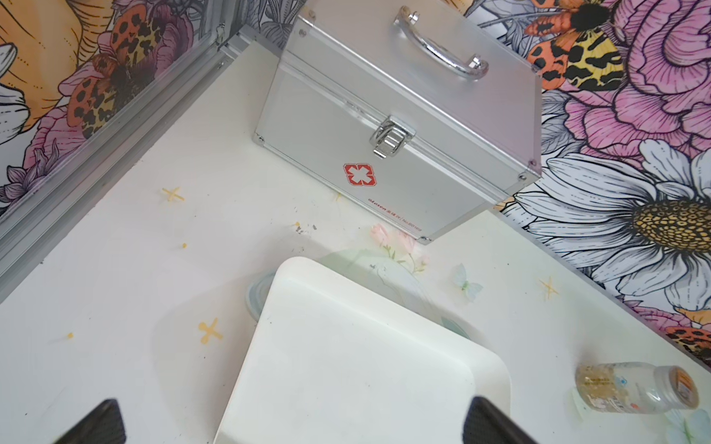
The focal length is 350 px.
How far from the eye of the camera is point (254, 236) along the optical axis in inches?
13.83

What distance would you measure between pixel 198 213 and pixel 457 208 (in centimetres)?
26.9

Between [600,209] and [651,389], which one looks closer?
[651,389]

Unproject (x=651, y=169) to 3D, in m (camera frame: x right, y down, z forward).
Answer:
(0.333, -0.056, 0.464)

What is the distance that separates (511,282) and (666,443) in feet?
0.868

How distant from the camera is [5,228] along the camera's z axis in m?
0.279

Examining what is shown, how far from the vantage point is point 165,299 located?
0.946 ft

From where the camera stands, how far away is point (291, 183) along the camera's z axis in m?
0.399

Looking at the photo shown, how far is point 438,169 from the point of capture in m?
0.356

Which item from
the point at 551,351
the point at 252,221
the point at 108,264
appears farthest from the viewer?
the point at 551,351

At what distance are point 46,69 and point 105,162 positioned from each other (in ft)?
0.308

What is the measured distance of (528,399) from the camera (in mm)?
438

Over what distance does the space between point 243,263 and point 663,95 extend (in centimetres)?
44.9

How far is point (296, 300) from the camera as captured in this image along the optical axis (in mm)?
344

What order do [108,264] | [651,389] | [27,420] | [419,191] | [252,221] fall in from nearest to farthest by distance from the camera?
[27,420]
[108,264]
[252,221]
[419,191]
[651,389]

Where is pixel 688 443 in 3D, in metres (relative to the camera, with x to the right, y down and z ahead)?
(0.424, 0.271, 0.532)

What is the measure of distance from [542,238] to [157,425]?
565mm

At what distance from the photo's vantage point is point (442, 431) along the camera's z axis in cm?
36.7

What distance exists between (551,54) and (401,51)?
0.190 metres

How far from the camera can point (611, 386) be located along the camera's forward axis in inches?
17.81

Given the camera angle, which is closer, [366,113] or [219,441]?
[219,441]

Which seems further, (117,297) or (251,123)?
(251,123)

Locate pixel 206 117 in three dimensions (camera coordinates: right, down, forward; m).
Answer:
(-0.173, -0.113, 0.378)
